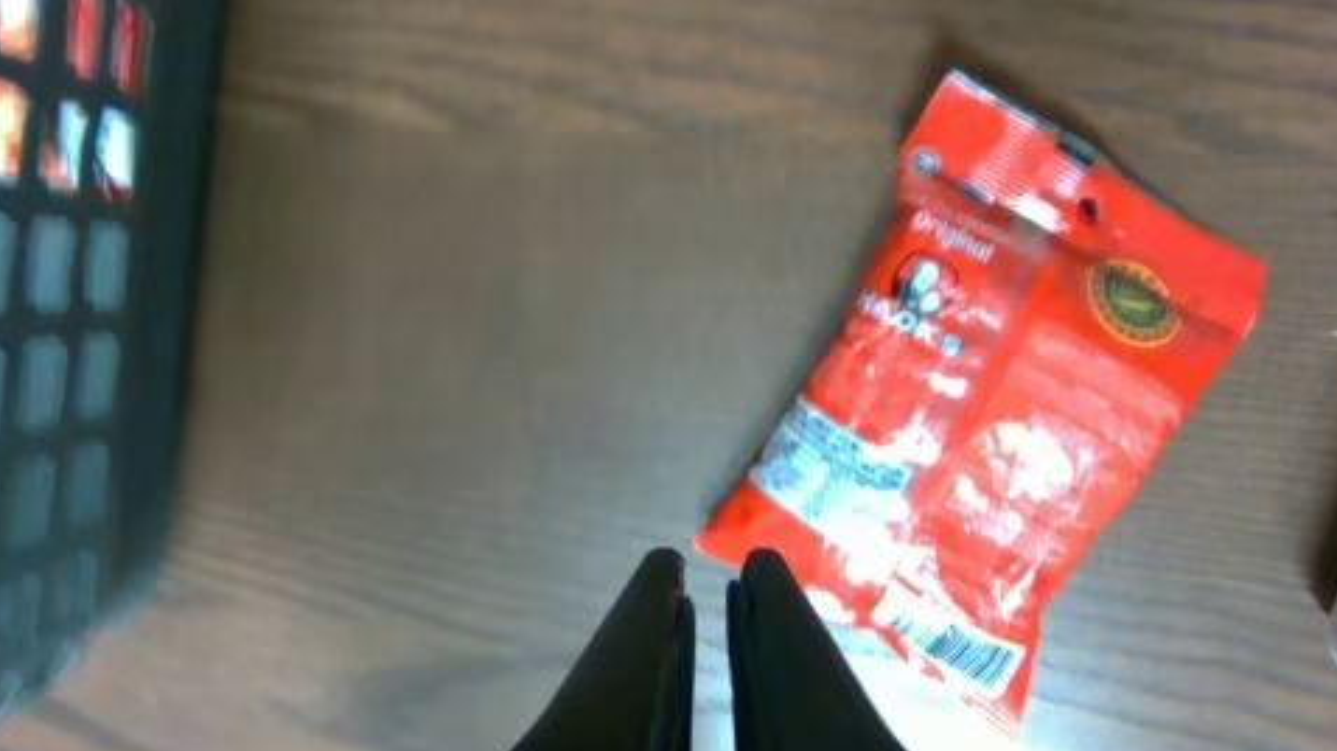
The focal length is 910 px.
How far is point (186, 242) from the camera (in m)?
0.336
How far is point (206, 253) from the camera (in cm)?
34.7
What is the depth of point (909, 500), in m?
0.273
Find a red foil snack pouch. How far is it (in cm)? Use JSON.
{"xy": [1052, 306], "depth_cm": 26.5}
